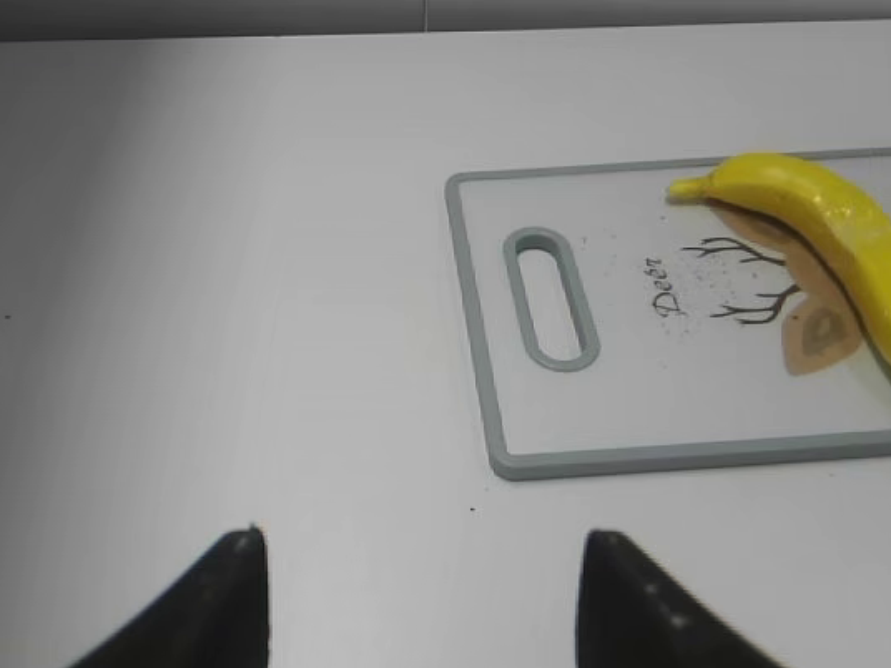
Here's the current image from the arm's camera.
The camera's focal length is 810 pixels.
Q1. If this image is rotated 90 degrees clockwise, would the banana end up above or below the gripper?
1: below
2: above
A1. 1

Q2. In standard image coordinates, is the x value of the cutting board at (649, 333) greater than half the image width?
1: yes
2: no
A2. 1

Q3. From the camera's own point of view, is the banana toward its right or left?
1: right
2: left
A3. 1

